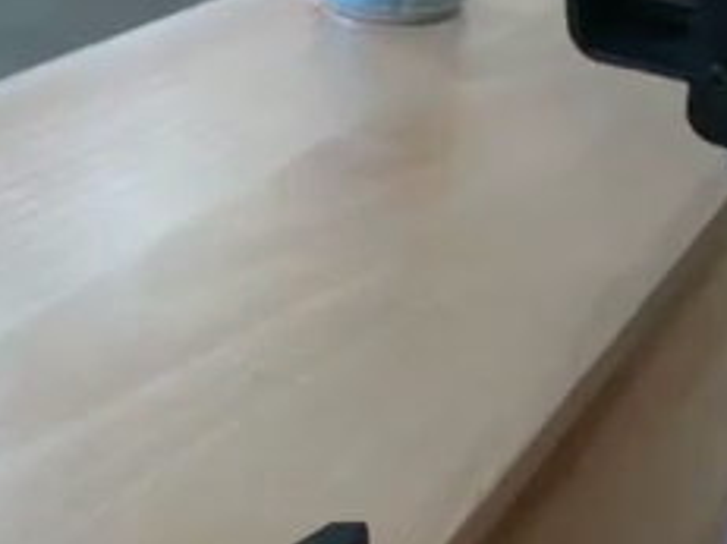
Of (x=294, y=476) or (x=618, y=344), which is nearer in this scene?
(x=294, y=476)

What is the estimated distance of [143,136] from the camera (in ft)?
0.950

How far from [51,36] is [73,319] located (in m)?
2.487

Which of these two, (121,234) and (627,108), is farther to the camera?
(627,108)

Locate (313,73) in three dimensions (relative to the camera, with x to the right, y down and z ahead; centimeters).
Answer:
(-1.4, -5.9, 32.6)

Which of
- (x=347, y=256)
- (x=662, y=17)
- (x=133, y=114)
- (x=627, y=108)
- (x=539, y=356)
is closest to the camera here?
(x=662, y=17)

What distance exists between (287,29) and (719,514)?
209mm

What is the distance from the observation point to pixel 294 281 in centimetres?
23.8

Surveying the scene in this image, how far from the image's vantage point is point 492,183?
278mm

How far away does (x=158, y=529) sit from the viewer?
178mm

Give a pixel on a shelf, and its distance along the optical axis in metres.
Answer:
(73,319), 0.225 metres

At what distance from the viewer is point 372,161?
28.4 cm

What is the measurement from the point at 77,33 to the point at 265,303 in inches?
98.48

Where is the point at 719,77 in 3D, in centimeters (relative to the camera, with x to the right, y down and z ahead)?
(5.7, -3.2, 16.1)

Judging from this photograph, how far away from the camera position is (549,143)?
299 mm

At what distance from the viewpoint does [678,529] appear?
0.236 m

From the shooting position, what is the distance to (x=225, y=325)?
8.83 inches

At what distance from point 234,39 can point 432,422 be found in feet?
0.602
